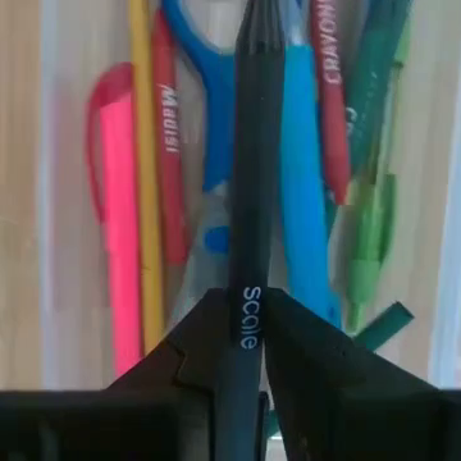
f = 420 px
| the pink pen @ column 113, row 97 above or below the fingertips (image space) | Above |
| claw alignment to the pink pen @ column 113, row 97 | Left: 4.1cm; up: 4.9cm |
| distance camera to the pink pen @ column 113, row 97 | 13.9cm |
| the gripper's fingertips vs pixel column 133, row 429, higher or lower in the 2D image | Higher |
